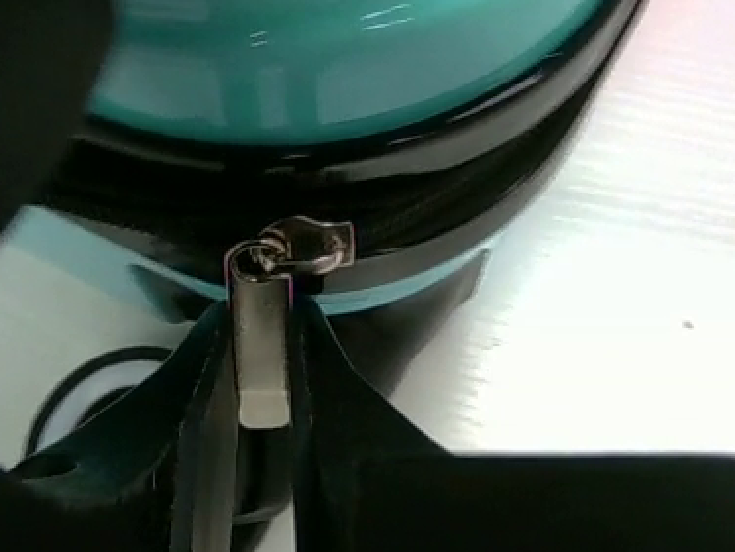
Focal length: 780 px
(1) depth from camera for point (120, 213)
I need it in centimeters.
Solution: About 13.5 cm.
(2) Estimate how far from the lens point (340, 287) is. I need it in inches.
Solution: About 6.1 in.
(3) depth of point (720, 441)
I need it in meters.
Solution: About 0.226 m.
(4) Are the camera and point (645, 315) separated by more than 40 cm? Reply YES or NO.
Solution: NO.
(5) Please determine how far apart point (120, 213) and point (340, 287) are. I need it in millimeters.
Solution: About 46 mm.
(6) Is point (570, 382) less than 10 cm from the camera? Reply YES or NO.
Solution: NO.
